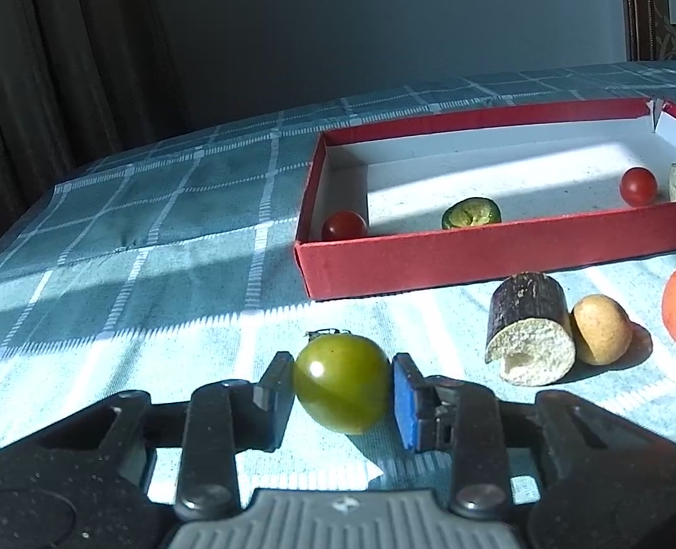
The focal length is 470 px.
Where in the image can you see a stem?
(329, 331)

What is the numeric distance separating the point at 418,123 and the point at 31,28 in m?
0.826

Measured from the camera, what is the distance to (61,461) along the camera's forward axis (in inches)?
2.50

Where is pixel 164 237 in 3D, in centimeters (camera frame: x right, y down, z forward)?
(-13.4, -2.7, 34.5)

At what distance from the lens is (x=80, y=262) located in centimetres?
33.3

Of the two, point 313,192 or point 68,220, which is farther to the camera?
point 68,220

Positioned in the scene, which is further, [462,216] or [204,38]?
[204,38]

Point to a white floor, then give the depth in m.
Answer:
[547, 191], 0.296 m

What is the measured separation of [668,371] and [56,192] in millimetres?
618

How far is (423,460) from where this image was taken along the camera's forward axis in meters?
0.153

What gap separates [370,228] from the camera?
0.296 metres

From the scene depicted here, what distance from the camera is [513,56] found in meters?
1.036

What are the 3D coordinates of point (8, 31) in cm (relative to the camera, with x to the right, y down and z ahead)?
(-59.1, -42.0, 59.8)

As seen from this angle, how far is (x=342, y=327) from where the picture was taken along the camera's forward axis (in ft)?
0.736

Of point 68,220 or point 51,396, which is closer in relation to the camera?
point 51,396

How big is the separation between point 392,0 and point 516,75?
0.572 meters

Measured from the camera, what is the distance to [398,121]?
37.1 centimetres

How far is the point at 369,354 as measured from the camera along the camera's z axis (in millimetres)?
142

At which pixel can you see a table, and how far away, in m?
(119, 252), 0.342 m

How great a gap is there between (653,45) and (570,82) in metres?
0.601
